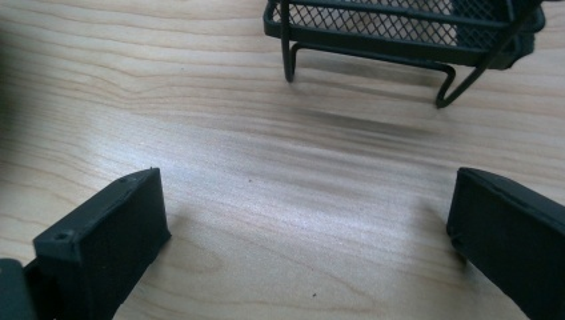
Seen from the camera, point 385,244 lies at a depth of 0.09 m.
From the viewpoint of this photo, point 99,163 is 0.11 m away.
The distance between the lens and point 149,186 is 0.07 m.
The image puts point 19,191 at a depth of 0.10 m.
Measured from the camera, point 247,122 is 0.11 m away.
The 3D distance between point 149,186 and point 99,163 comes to 0.05 m.
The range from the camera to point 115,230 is 0.06 m.
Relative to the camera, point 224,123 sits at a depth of 0.11 m.
